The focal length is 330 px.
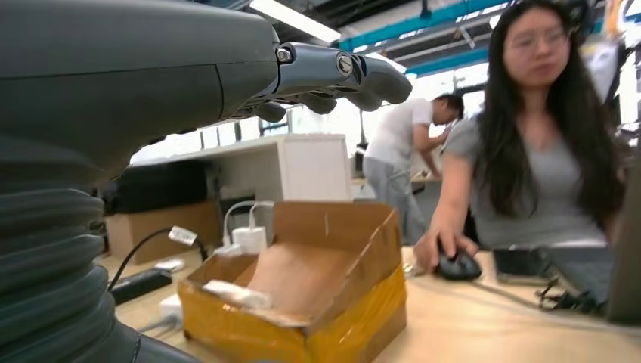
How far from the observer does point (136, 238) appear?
2.646 feet

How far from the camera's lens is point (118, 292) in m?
0.505
